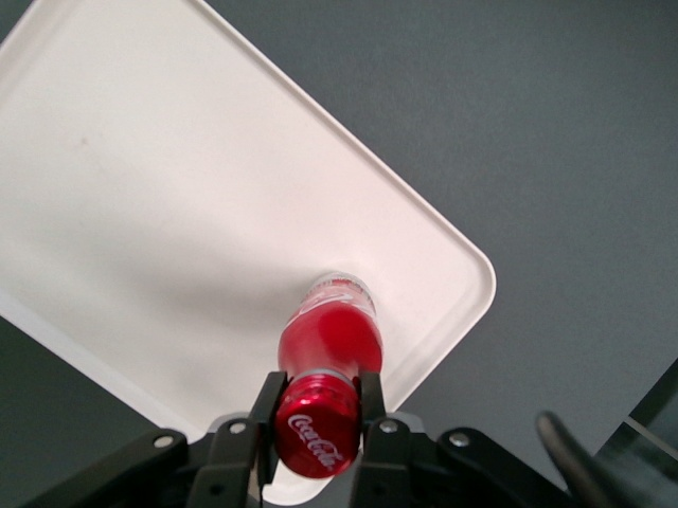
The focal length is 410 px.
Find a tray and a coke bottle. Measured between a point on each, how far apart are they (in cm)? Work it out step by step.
Tray: at (159, 180), depth ≈ 27.9 cm
Coke bottle: at (327, 342), depth ≈ 16.0 cm
Offset across the image ≈ 14.8 cm
Depth offset = 27.9 − 16.0 = 11.9 cm
Straight-line distance = √(offset across the image² + depth offset²) = √(14.8² + 11.9²) = 19.0 cm
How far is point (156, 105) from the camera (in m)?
0.272
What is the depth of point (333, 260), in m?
0.296
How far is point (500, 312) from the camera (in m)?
0.313
